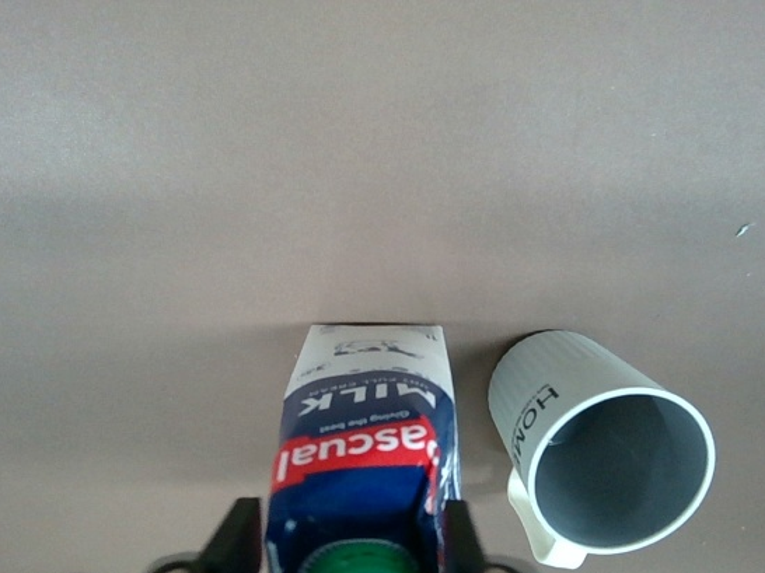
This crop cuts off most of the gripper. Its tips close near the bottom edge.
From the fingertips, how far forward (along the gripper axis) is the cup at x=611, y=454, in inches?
5.3in
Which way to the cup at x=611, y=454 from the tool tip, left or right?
Right
